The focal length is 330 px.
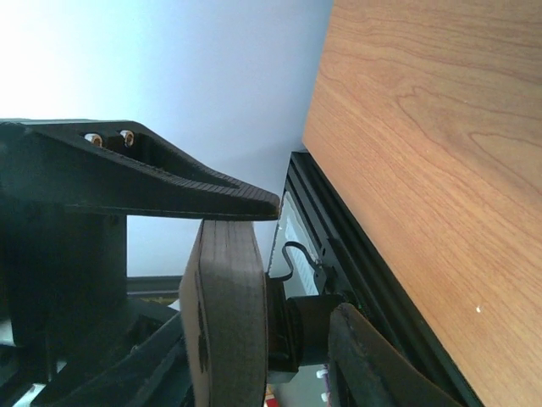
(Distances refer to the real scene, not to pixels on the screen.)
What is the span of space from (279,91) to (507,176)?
1.198ft

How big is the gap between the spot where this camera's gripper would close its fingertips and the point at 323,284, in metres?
0.29

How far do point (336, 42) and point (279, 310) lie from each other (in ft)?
0.98

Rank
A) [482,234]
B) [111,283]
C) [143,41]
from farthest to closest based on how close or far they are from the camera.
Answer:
[143,41] → [482,234] → [111,283]

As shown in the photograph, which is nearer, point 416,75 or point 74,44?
point 416,75

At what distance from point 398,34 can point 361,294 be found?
0.752 feet

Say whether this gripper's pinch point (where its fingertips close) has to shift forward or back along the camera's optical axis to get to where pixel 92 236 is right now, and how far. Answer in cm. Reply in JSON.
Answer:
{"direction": "forward", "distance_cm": 3.8}

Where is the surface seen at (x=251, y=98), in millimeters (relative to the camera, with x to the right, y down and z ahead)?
(-30, -152, 486)

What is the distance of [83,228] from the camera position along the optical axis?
0.13 metres

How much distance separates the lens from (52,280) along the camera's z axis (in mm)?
113

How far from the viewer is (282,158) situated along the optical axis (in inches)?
21.64

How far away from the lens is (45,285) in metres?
0.11

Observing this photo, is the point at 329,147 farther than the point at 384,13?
Yes

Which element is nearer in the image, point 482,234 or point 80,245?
point 80,245

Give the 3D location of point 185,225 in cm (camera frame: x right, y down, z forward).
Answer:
(-15.2, 3.9, 59.1)

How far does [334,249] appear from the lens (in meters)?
0.36

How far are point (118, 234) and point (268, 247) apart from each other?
0.51 metres

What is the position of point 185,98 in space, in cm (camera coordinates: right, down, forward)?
(-12.3, -14.8, 47.1)

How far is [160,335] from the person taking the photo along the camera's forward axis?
68 mm

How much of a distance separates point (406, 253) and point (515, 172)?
0.335ft

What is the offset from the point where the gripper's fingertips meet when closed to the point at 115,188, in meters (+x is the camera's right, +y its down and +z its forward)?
(-0.046, -0.038, 0.000)

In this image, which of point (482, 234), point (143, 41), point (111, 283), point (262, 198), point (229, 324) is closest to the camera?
point (229, 324)

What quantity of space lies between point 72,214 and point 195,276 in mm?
69

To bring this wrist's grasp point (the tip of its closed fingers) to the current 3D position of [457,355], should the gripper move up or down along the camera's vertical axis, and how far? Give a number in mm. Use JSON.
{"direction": "down", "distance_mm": 59}

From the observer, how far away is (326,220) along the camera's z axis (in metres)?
0.41

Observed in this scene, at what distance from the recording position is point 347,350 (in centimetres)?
7.1

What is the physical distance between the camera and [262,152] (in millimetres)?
537
